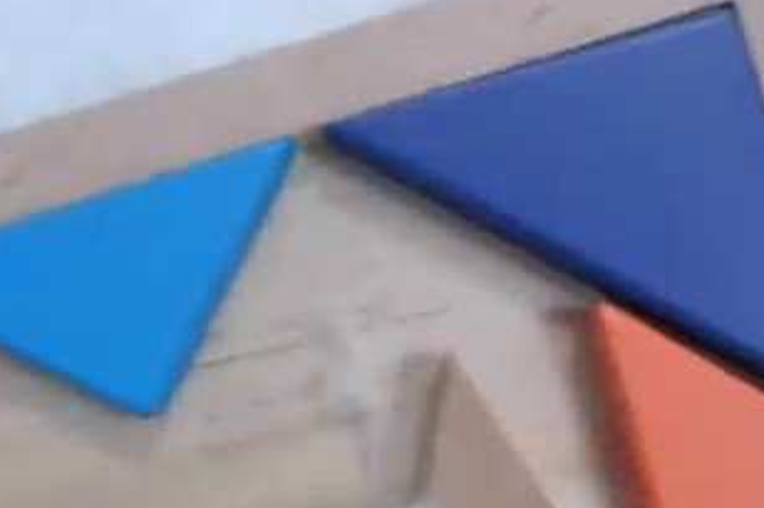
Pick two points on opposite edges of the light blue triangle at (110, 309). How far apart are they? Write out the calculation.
Physical size ≈ 2.4 cm
Edges: (77, 200), (142, 411)
Apparent size = √((142 - 77)² + (411 - 200)²) = 221 px
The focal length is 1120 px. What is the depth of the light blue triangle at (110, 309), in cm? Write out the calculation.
Depth = focal length · physical size / apparent size = 1120 · 2.4 / 221 = 12.2 cm
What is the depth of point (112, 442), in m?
0.129
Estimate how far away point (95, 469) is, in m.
0.129
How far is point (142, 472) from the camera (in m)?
0.129
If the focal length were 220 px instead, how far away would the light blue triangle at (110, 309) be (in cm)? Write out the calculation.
Depth = focal length · physical size / apparent size = 220 · 2.4 / 221 = 2.4 cm
